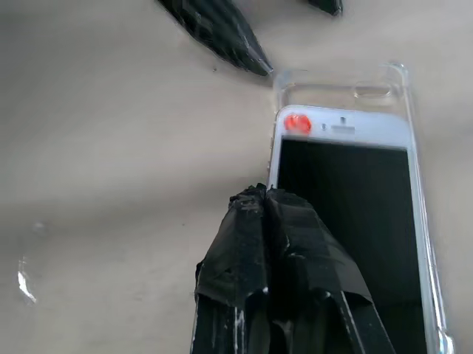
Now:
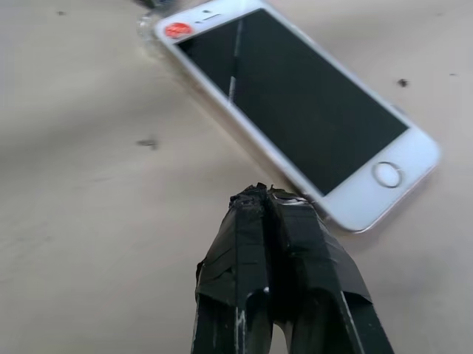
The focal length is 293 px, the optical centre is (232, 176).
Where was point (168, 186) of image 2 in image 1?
hidden
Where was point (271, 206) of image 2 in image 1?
on the gripper
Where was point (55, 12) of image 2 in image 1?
[200, 60]
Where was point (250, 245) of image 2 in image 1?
on the gripper
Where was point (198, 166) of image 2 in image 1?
hidden
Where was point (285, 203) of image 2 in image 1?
on the gripper
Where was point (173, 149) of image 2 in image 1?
hidden
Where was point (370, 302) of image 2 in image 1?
on the gripper
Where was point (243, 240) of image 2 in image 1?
on the gripper
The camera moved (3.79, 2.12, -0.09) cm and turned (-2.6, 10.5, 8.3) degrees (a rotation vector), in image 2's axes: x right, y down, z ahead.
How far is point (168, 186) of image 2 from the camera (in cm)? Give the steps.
Match in image 1: hidden, so can't triangulate
Depth by eye ≈ 11.9 cm
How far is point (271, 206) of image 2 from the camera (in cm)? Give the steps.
Match in image 1: it moves with the camera, so can't triangulate
Depth by eye ≈ 8.0 cm
